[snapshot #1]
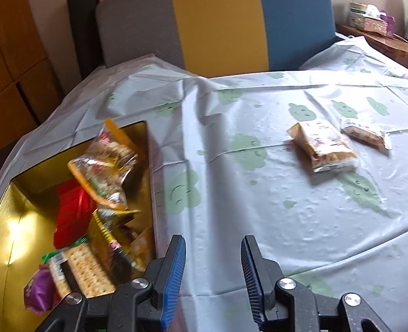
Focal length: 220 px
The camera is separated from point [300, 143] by 0.264 m.
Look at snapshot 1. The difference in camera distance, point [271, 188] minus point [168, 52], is -0.665 m.
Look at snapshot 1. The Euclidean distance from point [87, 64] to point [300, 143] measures 1.141 m.
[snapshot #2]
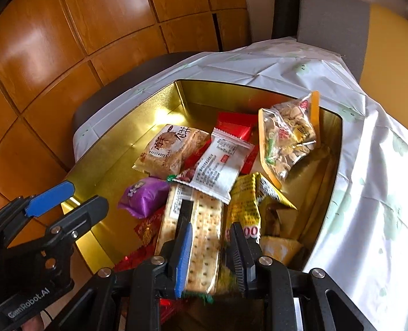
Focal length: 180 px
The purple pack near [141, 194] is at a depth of 0.163 m.
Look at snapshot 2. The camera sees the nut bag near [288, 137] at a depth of 0.143 m.
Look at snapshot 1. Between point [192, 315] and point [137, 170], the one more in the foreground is point [192, 315].
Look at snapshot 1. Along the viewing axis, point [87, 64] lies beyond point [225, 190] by 0.726 m.
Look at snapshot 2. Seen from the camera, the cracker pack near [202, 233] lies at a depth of 0.128 m.
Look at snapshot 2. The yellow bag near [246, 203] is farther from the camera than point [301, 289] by 0.074 m.
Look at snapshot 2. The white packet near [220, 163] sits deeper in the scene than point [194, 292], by 0.063 m.
